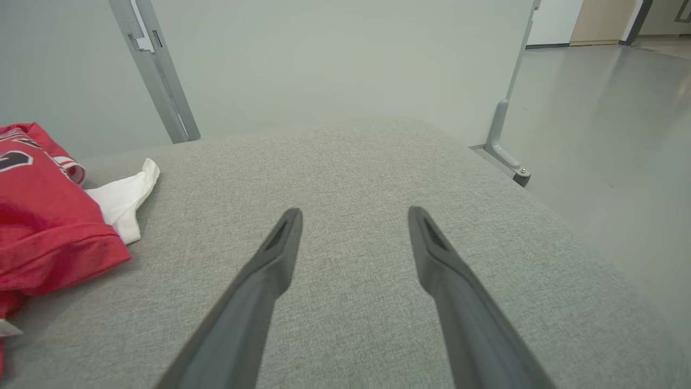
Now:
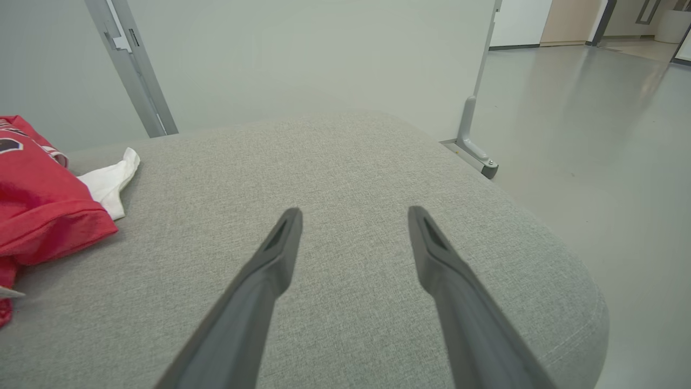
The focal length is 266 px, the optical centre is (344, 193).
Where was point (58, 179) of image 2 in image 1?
[67, 198]
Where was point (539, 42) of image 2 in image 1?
[569, 41]
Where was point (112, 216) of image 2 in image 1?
[126, 240]
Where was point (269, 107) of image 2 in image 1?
[291, 110]
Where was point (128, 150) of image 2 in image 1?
[147, 161]
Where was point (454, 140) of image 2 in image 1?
[483, 146]
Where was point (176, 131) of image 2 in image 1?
[198, 134]
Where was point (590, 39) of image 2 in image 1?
[624, 38]
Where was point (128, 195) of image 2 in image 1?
[145, 213]
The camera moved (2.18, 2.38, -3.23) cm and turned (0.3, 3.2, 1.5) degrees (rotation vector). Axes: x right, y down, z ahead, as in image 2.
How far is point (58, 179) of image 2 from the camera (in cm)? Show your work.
Same point in image 1: (67, 198)
Lens distortion: too large to triangulate
Estimated depth ≈ 21.8 cm
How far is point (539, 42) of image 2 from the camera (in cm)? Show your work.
Same point in image 1: (569, 41)
Lens distortion: too large to triangulate
Estimated depth ≈ 342.7 cm
